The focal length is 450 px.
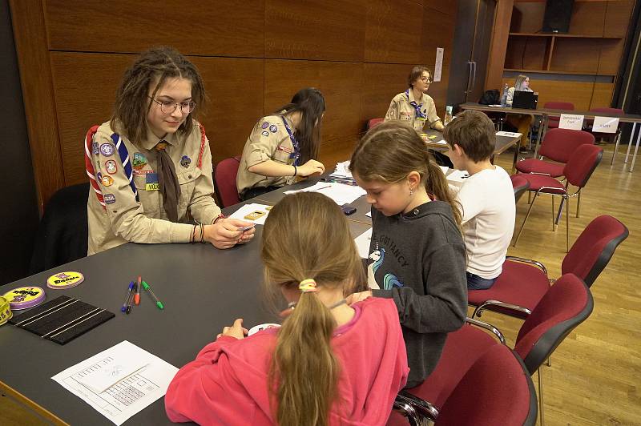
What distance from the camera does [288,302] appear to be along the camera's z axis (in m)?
0.90

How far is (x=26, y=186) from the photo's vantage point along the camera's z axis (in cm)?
207

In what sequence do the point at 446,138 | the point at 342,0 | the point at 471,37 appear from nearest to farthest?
the point at 446,138, the point at 342,0, the point at 471,37

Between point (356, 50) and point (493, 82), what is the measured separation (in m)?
5.66

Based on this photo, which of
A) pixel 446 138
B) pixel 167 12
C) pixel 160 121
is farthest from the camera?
pixel 167 12

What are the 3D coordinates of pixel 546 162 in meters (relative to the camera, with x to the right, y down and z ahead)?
(2.30, -0.51, 4.56)

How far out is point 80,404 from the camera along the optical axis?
2.89 feet

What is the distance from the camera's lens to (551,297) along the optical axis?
4.42ft

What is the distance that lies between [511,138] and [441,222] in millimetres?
3507

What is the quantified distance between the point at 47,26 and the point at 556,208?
4785 mm

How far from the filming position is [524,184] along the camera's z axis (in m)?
2.55

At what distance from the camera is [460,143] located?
1.99m

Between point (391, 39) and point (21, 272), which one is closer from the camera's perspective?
point (21, 272)

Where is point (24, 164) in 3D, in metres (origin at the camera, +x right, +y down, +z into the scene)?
(-1.35, -0.22, 2.04)

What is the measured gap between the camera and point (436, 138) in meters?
4.07

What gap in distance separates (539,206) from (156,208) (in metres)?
4.33

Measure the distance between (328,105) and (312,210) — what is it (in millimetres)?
3705

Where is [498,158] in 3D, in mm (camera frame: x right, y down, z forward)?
(2932, -889, 7355)

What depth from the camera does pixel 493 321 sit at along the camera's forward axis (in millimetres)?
2629

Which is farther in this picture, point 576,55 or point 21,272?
point 576,55

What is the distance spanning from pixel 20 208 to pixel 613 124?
6.70 m

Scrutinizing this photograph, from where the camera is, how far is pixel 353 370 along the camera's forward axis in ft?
2.65

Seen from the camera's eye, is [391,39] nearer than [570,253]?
No
